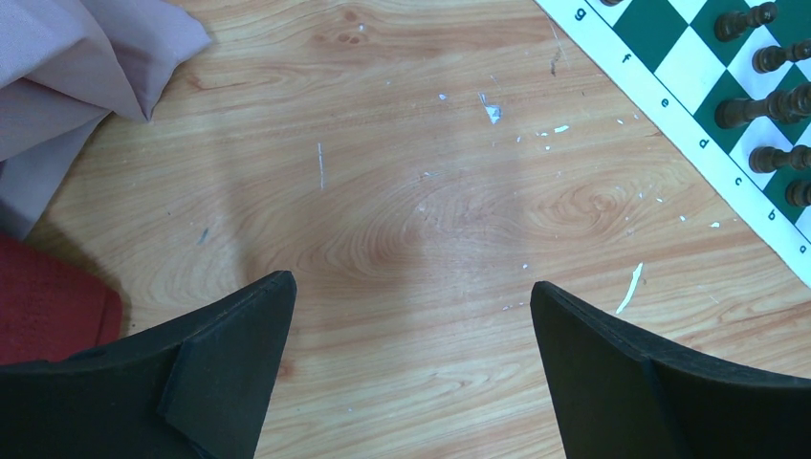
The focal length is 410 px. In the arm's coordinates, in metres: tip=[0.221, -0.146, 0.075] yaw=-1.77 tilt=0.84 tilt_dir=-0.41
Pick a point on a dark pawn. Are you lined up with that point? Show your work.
Dark pawn: at (735, 21)
Spot straight below the gripper: (382, 260)
Gap right in the picture ≈ 0.201 m
Gap up in the picture ≈ 0.137 m
Picture right, in the arm's axes = (cos(yaw), sin(yaw)) = (cos(-1.77), sin(-1.77)) = (-0.198, -0.980)
Picture up, in the arm's axes = (-sin(yaw), cos(yaw)) = (0.980, -0.198)
Move = gap right · picture right + gap up · picture up = 0.201 · (-0.198, -0.980) + 0.137 · (0.980, -0.198) = (0.094, -0.224) m
Goal = tip + move = (0.221, -0.146) + (0.094, -0.224) = (0.315, -0.370) m
Length of the move = √(0.094² + (-0.224)²) = 0.243 m
Lined up (within 0.02 m)? 0.243 ≥ 0.02, so no
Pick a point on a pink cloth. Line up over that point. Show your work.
Pink cloth: at (91, 52)
Spot straight below the gripper: (382, 260)
Gap right in the picture ≈ -0.099 m
Gap up in the picture ≈ 0.073 m
Picture right, in the arm's axes = (cos(yaw), sin(yaw)) = (cos(-1.77), sin(-1.77)) = (-0.198, -0.980)
Picture up, in the arm's axes = (-sin(yaw), cos(yaw)) = (0.980, -0.198)
Move = gap right · picture right + gap up · picture up = -0.099 · (-0.198, -0.980) + 0.073 · (0.980, -0.198) = (0.091, 0.083) m
Goal = tip + move = (0.221, -0.146) + (0.091, 0.083) = (0.312, -0.063) m
Length of the move = √(0.091² + 0.083²) = 0.123 m
Lined up already (within 0.02 m)? 0.123 ≥ 0.02, so no
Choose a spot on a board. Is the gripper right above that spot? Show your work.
Board: at (680, 71)
Spot straight below the gripper: (382, 260)
Gap right in the picture ≈ 0.176 m
Gap up in the picture ≈ 0.111 m
Picture right, in the arm's axes = (cos(yaw), sin(yaw)) = (cos(-1.77), sin(-1.77)) = (-0.198, -0.980)
Picture up, in the arm's axes = (-sin(yaw), cos(yaw)) = (0.980, -0.198)
Move = gap right · picture right + gap up · picture up = 0.176 · (-0.198, -0.980) + 0.111 · (0.980, -0.198) = (0.074, -0.194) m
Goal = tip + move = (0.221, -0.146) + (0.074, -0.194) = (0.295, -0.340) m
Length of the move = √(0.074² + (-0.194)²) = 0.208 m
Lined up (within 0.02 m)? 0.208 ≥ 0.02, so no
